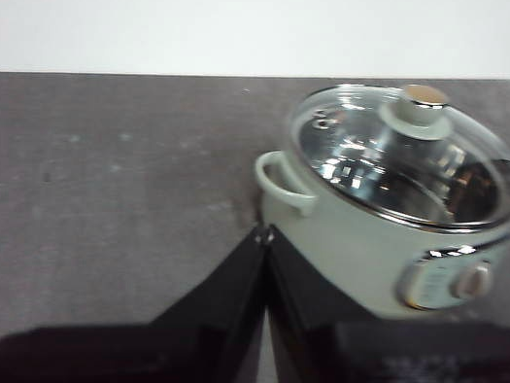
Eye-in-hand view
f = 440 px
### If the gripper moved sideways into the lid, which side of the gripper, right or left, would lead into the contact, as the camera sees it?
Right.

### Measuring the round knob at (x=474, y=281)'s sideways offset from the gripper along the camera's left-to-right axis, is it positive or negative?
Positive.

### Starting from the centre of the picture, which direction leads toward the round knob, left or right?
Right.

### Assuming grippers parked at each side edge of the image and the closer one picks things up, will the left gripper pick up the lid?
No.

